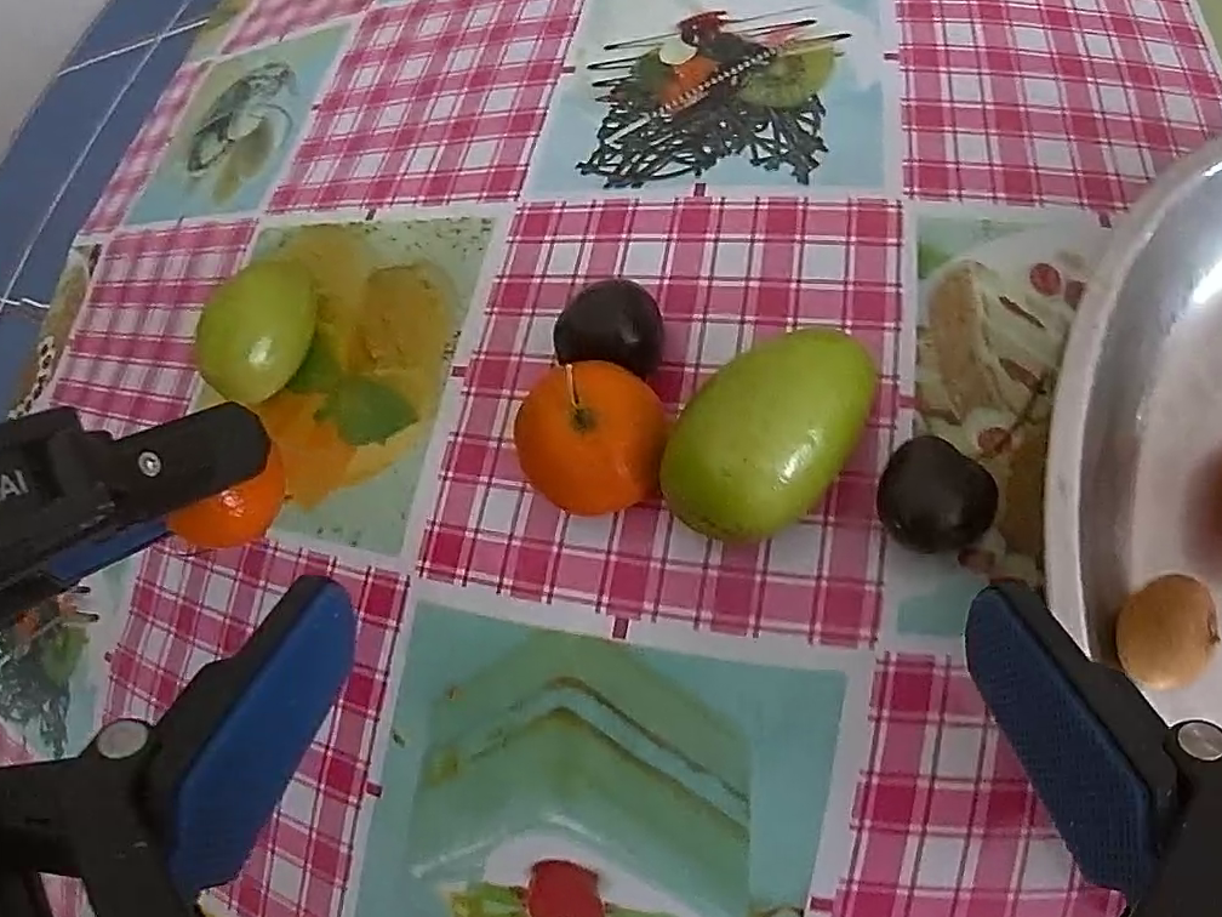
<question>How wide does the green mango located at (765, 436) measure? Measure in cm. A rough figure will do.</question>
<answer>Roughly 3 centimetres.</answer>
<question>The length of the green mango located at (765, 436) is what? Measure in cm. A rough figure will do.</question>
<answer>Roughly 5 centimetres.</answer>
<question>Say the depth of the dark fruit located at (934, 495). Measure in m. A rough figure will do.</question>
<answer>Roughly 0.15 metres.</answer>
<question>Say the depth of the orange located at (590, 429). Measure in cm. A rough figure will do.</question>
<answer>Roughly 17 centimetres.</answer>
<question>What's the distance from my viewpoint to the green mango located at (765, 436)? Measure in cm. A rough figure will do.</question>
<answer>Roughly 15 centimetres.</answer>
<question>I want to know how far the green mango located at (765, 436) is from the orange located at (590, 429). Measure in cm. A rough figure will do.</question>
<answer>Roughly 4 centimetres.</answer>
